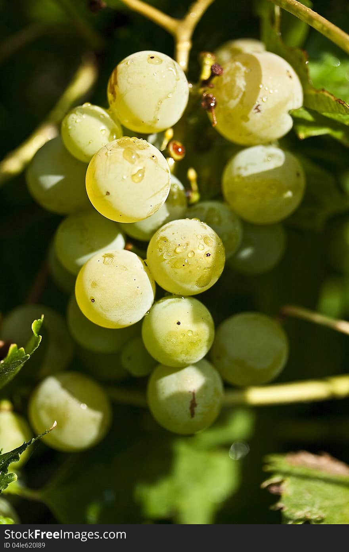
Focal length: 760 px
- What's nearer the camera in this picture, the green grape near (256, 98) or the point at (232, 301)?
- The green grape near (256, 98)
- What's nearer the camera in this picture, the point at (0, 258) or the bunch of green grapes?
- The bunch of green grapes
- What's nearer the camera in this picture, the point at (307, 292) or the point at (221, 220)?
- The point at (221, 220)
